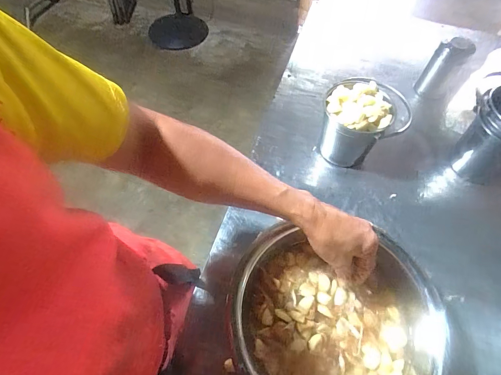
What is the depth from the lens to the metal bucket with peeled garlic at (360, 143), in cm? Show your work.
Opposite edges: (322, 118), (412, 118)
Physical size across the line of sight: about 18.9 cm
Size in pixels = 412 - 322 = 90 px
Focal length: about 310 px
Distance = focal length * physical size / size in pixels = 310 * 18.9 / 90 = 65.1 cm
